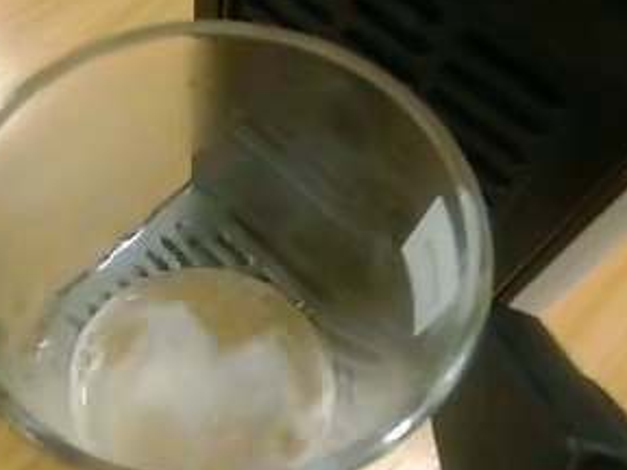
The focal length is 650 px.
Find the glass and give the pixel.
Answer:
(216, 257)

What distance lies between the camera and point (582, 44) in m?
0.098

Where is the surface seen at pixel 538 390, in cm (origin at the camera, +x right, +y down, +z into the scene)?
(2.9, 2.1, 8.9)

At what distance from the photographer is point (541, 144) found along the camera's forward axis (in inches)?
4.43

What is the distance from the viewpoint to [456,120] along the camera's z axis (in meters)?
0.120

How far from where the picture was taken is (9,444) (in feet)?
0.532

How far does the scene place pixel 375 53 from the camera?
4.84 inches

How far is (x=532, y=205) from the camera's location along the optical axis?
0.394ft

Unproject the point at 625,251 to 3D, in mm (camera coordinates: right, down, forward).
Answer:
(102, 7, 239)

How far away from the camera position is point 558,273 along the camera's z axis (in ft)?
0.471

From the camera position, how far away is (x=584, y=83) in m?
0.102
